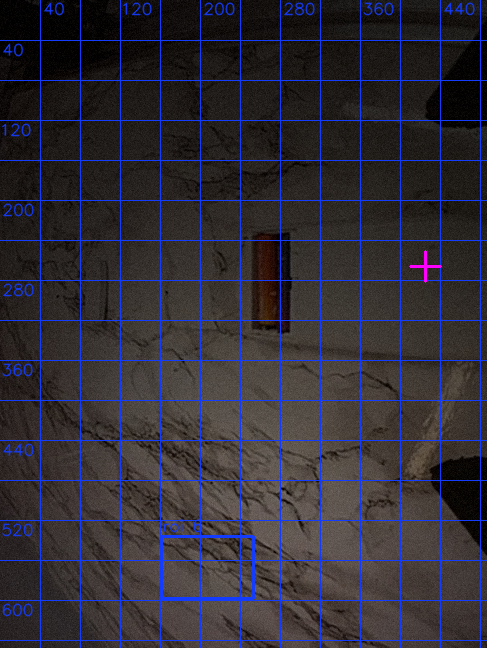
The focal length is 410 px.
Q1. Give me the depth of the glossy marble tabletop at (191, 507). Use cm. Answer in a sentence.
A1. The photo places the glossy marble tabletop at (191, 507) at a depth of 26.4 cm.

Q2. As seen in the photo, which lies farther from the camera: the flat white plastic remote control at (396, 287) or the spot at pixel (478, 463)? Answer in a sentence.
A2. Of the flat white plastic remote control at (396, 287) and the spot at pixel (478, 463), the more remote from the camera is the flat white plastic remote control at (396, 287).

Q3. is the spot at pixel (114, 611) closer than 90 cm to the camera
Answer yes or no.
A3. yes

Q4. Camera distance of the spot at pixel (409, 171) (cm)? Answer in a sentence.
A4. The camera sees the spot at pixel (409, 171) at a depth of 15.2 cm.

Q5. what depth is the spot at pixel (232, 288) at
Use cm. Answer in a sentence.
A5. The depth at the spot at pixel (232, 288) is 22.0 cm.

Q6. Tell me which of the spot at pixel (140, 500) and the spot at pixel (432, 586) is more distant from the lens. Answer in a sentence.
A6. Of the spot at pixel (140, 500) and the spot at pixel (432, 586), the one with the larger depth is the spot at pixel (140, 500).

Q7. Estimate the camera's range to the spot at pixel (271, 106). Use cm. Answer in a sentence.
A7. The spot at pixel (271, 106) appears at a camera distance of 19.1 cm.

